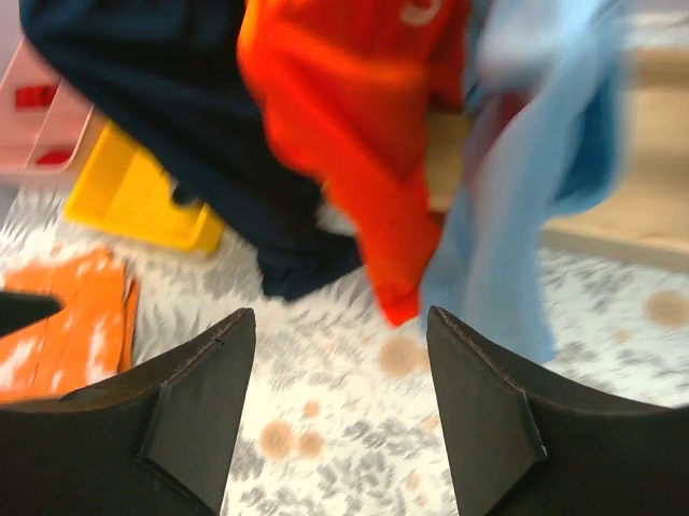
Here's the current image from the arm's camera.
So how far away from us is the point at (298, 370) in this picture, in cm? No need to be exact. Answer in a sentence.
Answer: The range from the camera to the point at (298, 370) is 51 cm.
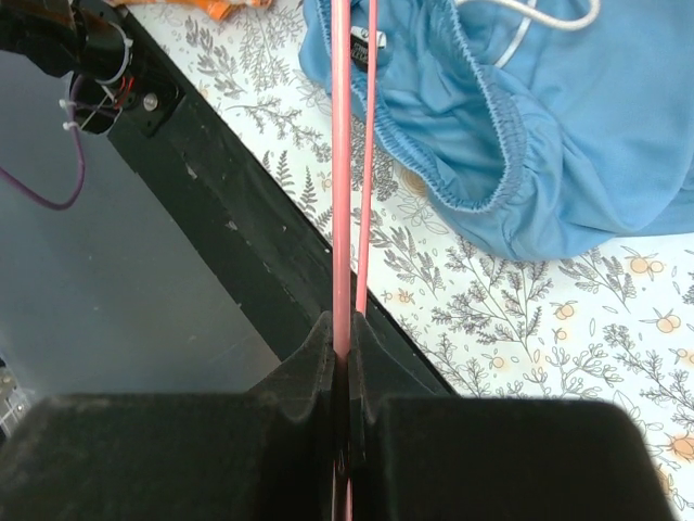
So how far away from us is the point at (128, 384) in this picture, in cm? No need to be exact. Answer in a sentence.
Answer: The range from the camera to the point at (128, 384) is 52 cm.
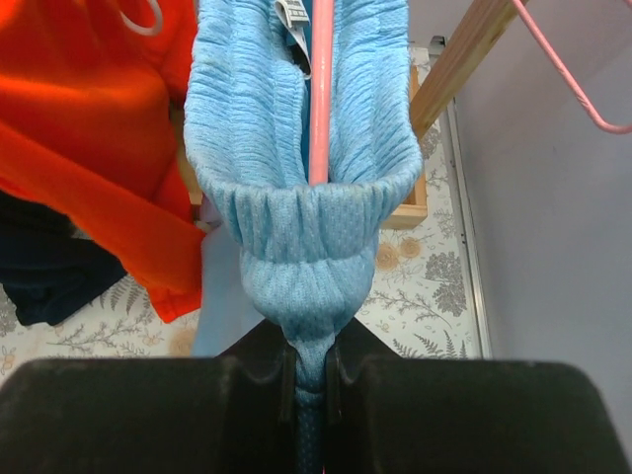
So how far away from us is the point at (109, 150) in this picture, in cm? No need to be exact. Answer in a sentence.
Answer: The range from the camera to the point at (109, 150) is 25 cm.
